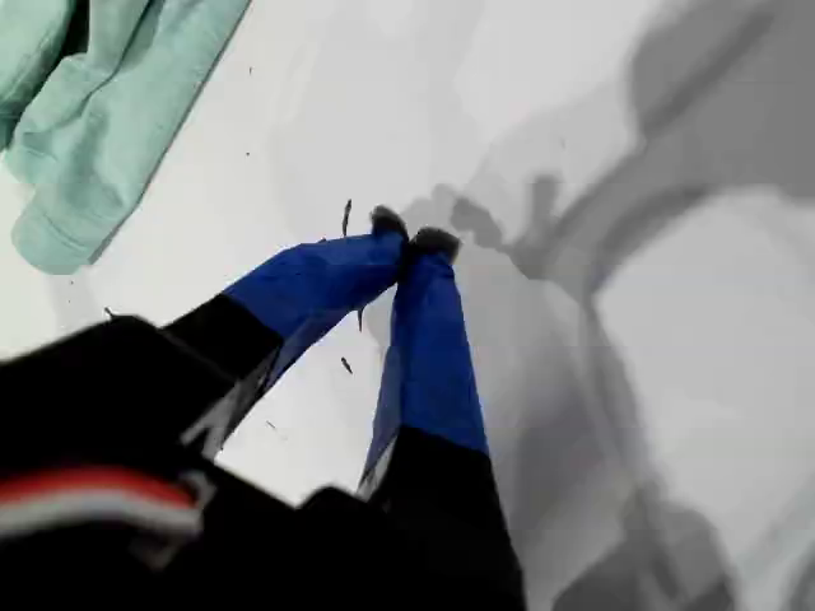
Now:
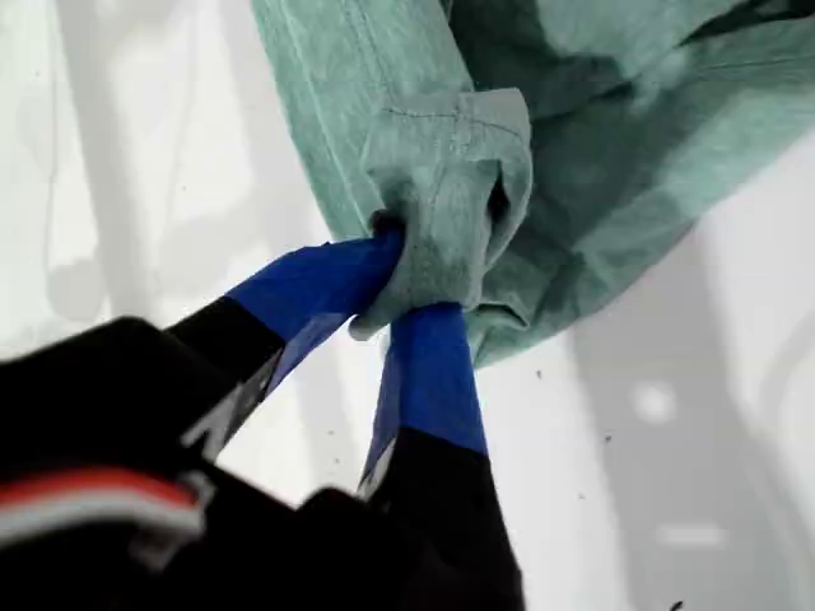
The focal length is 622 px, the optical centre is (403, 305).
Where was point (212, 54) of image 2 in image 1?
out of view
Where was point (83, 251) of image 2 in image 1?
out of view
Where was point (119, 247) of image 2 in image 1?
out of view
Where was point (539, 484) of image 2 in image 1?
[205, 181]
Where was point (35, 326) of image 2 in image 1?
out of view
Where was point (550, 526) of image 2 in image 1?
[227, 226]
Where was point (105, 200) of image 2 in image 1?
out of view
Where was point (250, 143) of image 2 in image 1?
out of view
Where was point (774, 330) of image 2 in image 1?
out of view
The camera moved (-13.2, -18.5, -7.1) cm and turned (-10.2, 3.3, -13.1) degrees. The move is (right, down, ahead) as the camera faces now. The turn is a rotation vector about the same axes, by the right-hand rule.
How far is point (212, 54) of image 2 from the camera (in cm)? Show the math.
Same point in image 1: out of view, so can't triangulate
Depth ≈ 36.1 cm
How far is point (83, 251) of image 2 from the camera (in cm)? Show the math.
Same point in image 1: out of view, so can't triangulate
Depth ≈ 46.3 cm
